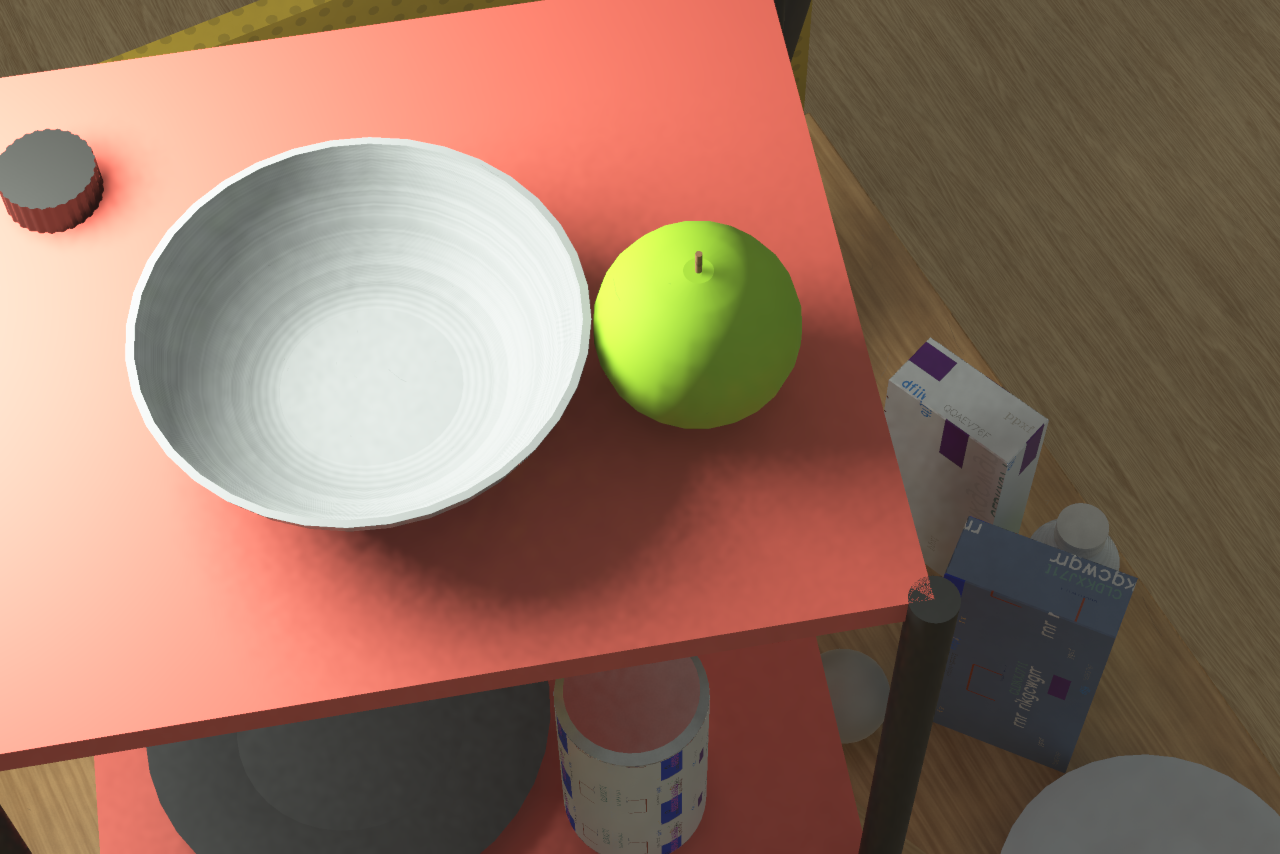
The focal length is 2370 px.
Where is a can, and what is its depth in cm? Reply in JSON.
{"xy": [634, 755], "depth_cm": 98.5}
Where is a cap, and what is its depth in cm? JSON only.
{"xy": [50, 181], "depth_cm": 91.3}
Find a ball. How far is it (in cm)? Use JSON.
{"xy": [855, 692], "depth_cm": 140.0}
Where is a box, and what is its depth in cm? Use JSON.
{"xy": [1027, 642], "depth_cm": 131.4}
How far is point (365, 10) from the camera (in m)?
1.42
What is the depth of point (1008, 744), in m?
1.43
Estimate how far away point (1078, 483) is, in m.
2.26
